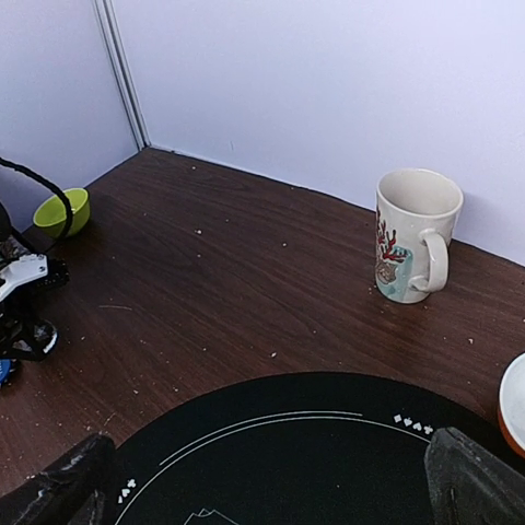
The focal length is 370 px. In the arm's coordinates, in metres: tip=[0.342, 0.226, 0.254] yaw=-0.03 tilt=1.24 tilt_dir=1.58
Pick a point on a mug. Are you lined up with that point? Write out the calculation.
Mug: at (410, 235)
Going straight down, the gripper lands: below the picture
Error right in the picture ≈ 0.124 m
Error up in the picture ≈ 0.238 m
Picture right, in the arm's axes = (cos(yaw), sin(yaw)) = (cos(-0.03), sin(-0.03)) = (1.000, -0.030)
Picture up, in the arm's axes = (-sin(yaw), cos(yaw)) = (0.030, 1.000)
Move = error right × picture right + error up × picture up = 0.124 × (1.000, -0.030) + 0.238 × (0.030, 1.000) = (0.131, 0.234) m
Target = tip + move = (0.342, 0.226) + (0.131, 0.234) = (0.473, 0.460) m
Length of the move = √(0.131² + 0.234²) = 0.268 m
Lined up (within 0.02 m)? 0.268 ≥ 0.02, so no
